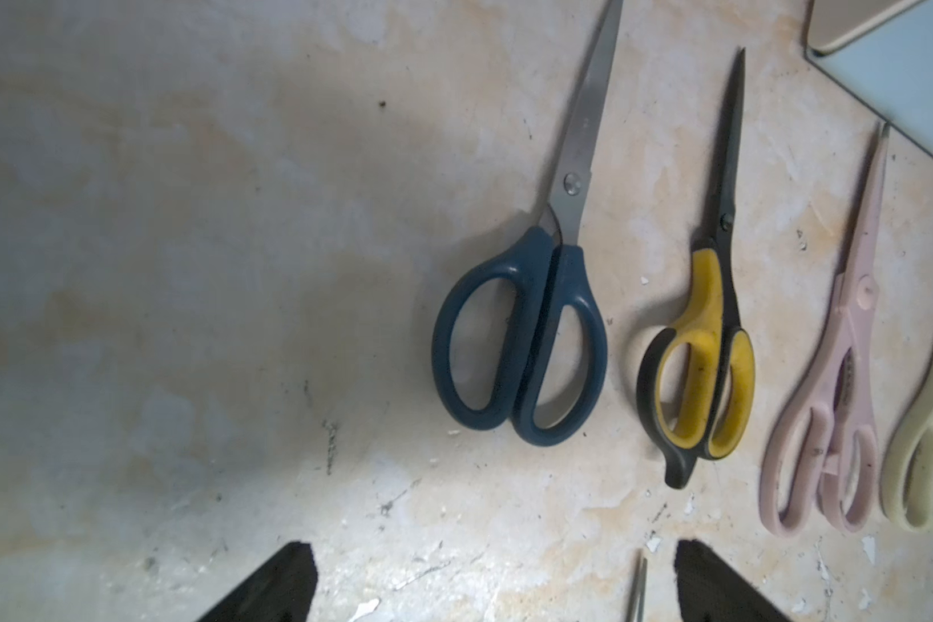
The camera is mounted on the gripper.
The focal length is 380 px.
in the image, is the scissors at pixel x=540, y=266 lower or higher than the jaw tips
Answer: The scissors at pixel x=540, y=266 is higher in the image.
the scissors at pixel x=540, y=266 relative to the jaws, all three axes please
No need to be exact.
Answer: Head 1 centimetre to the right, 5 centimetres up and 7 centimetres forward.
